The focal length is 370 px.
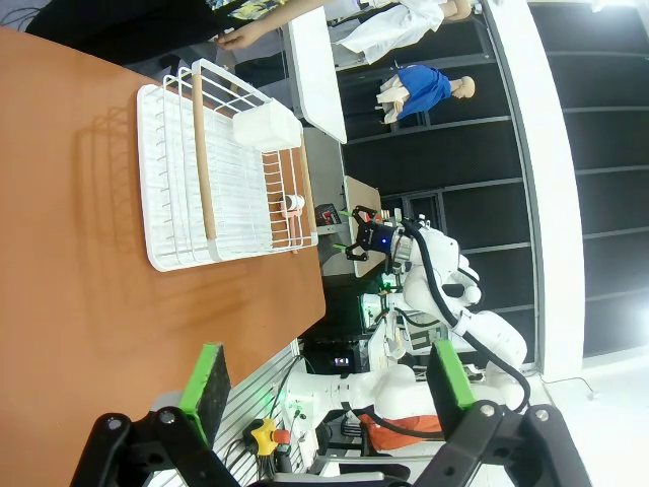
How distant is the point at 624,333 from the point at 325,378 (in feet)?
12.508

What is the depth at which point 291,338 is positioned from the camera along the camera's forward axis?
0.981 metres

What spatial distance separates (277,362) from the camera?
1049 mm

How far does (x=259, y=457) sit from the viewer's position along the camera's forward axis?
0.839 meters

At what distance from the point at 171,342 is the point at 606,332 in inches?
164.70

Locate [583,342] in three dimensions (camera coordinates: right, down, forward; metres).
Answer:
(2.745, 0.989, 3.125)

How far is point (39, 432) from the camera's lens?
0.282 m

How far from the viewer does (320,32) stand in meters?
1.580

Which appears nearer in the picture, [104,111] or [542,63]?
[104,111]

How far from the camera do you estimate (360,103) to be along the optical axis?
3.384 meters

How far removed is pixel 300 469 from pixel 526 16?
14.155ft

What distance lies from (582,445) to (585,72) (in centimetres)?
355.0

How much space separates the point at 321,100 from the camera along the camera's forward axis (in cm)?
144.5

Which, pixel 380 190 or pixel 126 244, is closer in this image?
pixel 126 244

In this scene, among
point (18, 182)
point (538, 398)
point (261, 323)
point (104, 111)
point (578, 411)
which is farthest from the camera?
point (538, 398)

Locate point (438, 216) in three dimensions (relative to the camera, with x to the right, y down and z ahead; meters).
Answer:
(1.135, -0.321, 3.527)

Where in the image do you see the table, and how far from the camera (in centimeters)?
[91, 273], 40.7 centimeters

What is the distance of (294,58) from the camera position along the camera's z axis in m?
1.198
